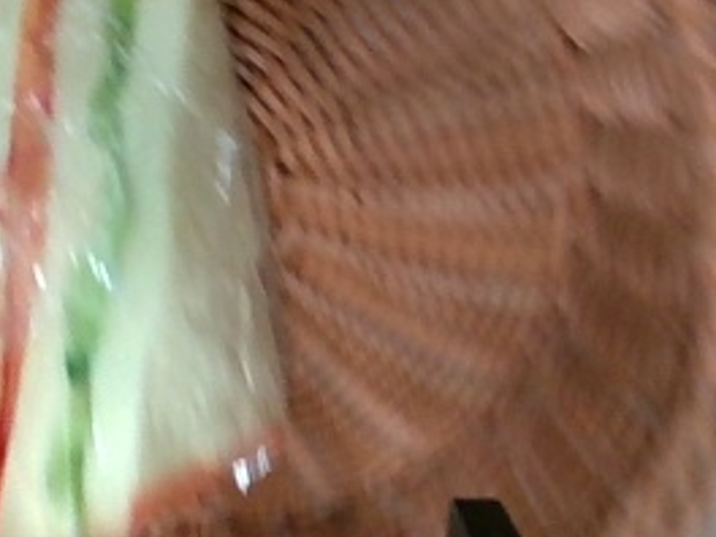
**Question:** Range to the spot at pixel x=519, y=277?
**Answer:** 272mm.

**Question:** How far is it from the spot at pixel x=519, y=277 over to the spot at pixel x=592, y=272?
**Answer:** Somewhere around 20mm.

**Question:** Can you see whether the spot at pixel x=570, y=196 or the spot at pixel x=193, y=516 is farther from the camera?
**Answer:** The spot at pixel x=193, y=516 is further away.

**Question:** In this picture, how far from the camera is the spot at pixel x=39, y=123?
**Answer:** 211mm or so.

**Question:** closer to camera: the spot at pixel x=153, y=513 or the spot at pixel x=419, y=305?
**Answer:** The spot at pixel x=153, y=513 is closest.

**Question:** Camera-to-spot at pixel x=592, y=272 range?
**Answer:** 259mm, roughly.

**Question:** Estimate the distance that separates the spot at pixel x=39, y=123 and the spot at pixel x=570, y=196.
**Answer:** That's roughly 126mm.

